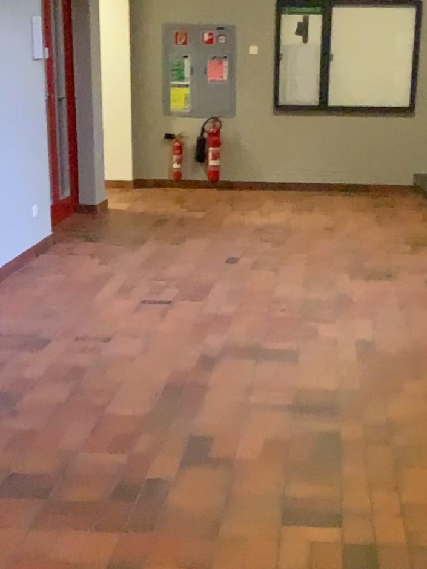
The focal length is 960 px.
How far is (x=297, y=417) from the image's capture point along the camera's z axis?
13.3 feet

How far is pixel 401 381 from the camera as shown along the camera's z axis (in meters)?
4.47

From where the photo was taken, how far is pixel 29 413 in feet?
13.4

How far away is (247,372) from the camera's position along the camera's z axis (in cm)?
461

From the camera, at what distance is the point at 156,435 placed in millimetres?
3865

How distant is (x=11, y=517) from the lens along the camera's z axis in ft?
10.4
